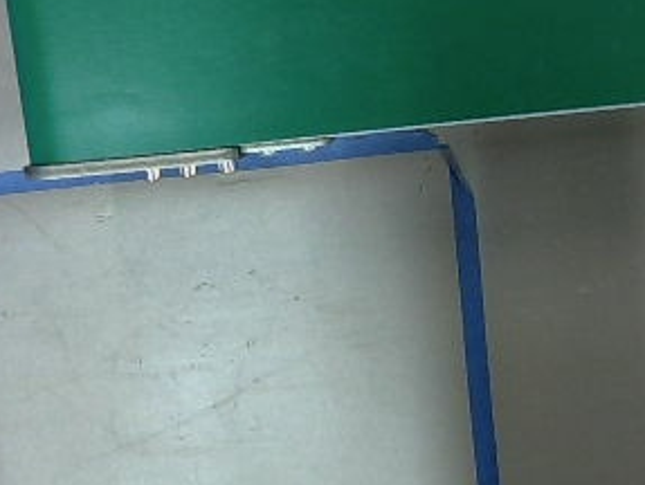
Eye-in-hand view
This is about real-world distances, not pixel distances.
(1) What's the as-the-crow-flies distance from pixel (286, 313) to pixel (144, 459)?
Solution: 9.4 centimeters.
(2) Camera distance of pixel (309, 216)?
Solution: 45.8 centimeters.
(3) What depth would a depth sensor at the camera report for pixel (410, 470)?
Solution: 47.5 centimeters.
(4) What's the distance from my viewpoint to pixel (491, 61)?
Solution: 37.4 centimeters.
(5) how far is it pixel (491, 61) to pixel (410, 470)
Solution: 19.8 centimeters.
